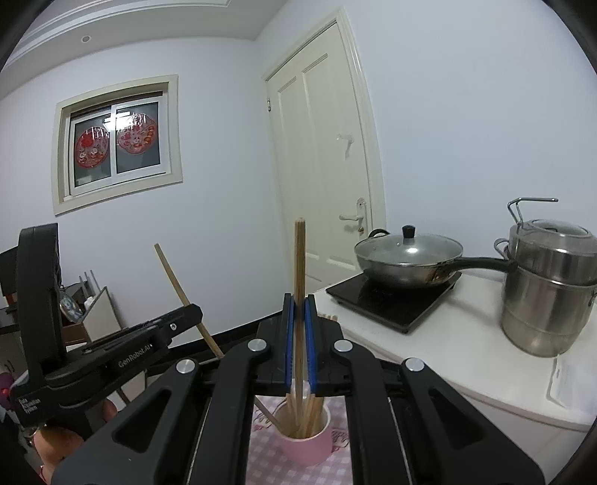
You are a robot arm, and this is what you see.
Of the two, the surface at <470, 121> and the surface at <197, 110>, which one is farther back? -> surface at <197, 110>
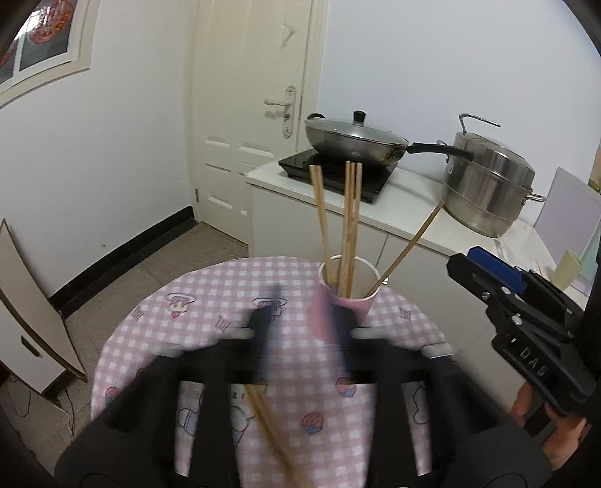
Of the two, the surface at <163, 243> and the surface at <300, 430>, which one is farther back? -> surface at <163, 243>
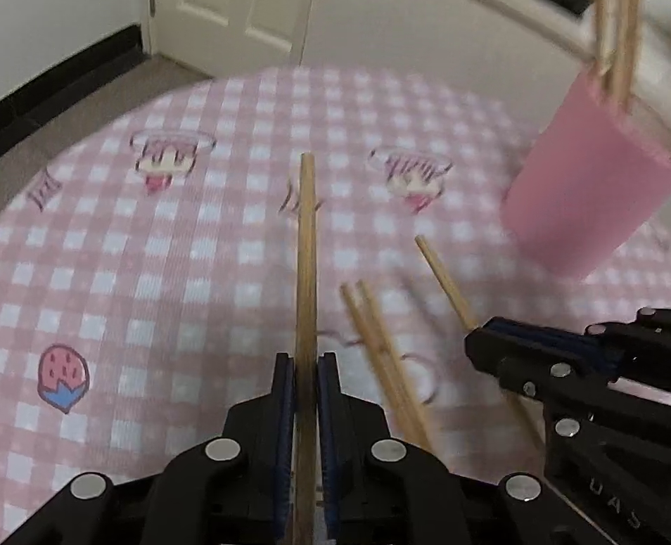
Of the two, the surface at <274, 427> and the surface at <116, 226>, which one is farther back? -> surface at <116, 226>
